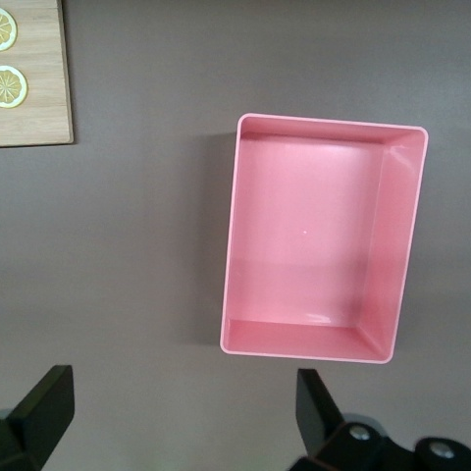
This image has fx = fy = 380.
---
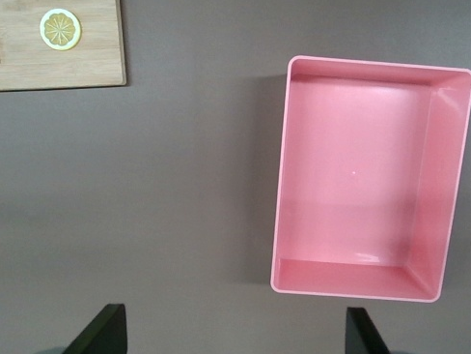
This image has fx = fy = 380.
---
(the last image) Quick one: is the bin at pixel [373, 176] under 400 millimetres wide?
Yes.
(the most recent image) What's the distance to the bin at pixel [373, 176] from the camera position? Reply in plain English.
The camera sees the bin at pixel [373, 176] at a depth of 593 millimetres.
